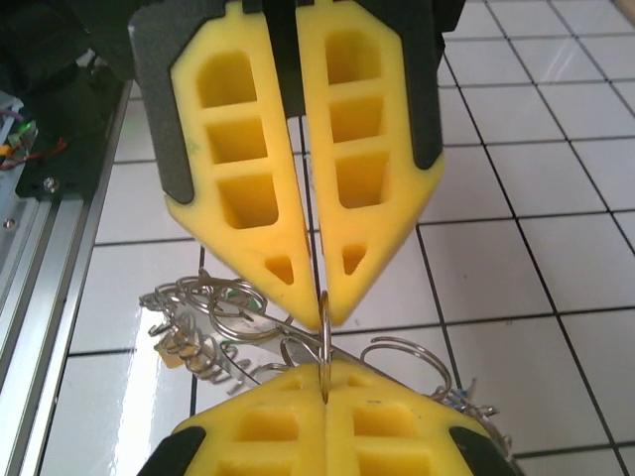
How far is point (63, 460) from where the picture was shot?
264mm

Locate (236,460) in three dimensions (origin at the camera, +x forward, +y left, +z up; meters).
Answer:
(0.058, 0.012, -0.032)

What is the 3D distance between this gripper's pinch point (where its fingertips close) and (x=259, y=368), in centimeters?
20.5

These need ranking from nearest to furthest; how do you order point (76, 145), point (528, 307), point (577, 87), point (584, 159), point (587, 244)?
point (528, 307), point (587, 244), point (76, 145), point (584, 159), point (577, 87)

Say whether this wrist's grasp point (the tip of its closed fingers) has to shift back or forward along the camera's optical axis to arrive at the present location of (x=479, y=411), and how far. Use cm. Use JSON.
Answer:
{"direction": "forward", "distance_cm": 18.9}

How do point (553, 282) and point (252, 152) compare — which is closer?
point (252, 152)

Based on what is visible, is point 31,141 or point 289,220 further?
point 31,141

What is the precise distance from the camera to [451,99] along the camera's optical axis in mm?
472

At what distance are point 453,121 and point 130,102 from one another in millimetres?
375

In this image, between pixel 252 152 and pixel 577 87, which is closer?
pixel 252 152

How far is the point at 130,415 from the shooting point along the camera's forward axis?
0.917 ft

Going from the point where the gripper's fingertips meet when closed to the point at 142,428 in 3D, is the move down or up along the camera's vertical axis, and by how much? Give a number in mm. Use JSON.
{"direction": "down", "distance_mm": 98}

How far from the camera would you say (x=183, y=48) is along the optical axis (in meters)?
0.074

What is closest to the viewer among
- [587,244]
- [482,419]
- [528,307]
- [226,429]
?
[226,429]

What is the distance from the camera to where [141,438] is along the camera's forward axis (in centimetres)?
27.2

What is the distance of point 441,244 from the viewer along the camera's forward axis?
0.363 meters

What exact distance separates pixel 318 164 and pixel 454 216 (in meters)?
0.333

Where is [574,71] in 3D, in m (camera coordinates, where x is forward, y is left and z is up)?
(0.508, -0.338, 0.223)

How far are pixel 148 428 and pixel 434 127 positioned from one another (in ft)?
0.952

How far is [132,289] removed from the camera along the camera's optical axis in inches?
13.00

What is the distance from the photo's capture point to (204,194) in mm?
76

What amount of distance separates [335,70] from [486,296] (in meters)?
0.304

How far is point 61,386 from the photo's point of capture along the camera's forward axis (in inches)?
11.37

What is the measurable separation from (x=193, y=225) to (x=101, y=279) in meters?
0.306

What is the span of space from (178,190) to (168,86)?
0.065 feet

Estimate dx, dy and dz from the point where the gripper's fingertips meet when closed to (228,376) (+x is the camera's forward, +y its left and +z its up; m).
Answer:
(0.201, 0.069, -0.066)

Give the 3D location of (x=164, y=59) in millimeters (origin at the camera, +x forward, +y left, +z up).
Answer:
(74, 29, 35)
